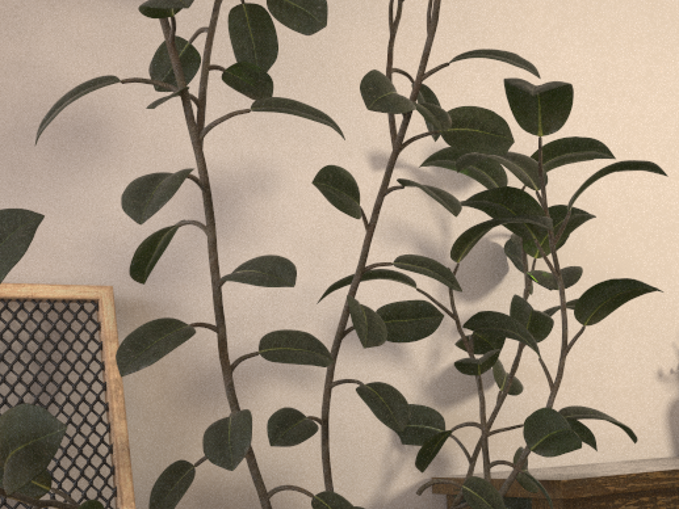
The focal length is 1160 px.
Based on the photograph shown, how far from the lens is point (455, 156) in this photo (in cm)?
278

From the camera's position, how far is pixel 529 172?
2372 millimetres

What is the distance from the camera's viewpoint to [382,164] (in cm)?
281

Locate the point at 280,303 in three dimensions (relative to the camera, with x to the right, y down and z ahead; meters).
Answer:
(-0.13, 0.11, 2.61)

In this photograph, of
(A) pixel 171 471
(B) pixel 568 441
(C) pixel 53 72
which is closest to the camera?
(A) pixel 171 471

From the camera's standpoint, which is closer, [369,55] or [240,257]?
[240,257]

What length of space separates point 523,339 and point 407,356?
18.5 inches

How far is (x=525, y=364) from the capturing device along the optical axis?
2.96 meters

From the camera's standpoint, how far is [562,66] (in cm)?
319

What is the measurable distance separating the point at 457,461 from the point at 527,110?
0.95 m

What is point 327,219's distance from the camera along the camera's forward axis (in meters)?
2.71

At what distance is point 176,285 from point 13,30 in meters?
0.61

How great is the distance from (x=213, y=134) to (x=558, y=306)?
36.8 inches

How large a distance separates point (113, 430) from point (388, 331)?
21.8 inches

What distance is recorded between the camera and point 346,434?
265 cm

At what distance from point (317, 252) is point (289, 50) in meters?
0.48

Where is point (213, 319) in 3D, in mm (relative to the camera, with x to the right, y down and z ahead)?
(-270, 140, 2515)

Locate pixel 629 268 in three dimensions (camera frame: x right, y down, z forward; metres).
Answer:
(0.81, 0.04, 3.21)

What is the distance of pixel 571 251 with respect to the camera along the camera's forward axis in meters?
3.11

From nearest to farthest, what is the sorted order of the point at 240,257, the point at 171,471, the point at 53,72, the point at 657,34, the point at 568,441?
the point at 171,471 < the point at 568,441 < the point at 53,72 < the point at 240,257 < the point at 657,34

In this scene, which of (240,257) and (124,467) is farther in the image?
(240,257)

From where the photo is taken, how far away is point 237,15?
2.11 meters

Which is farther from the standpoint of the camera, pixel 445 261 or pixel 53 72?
pixel 445 261
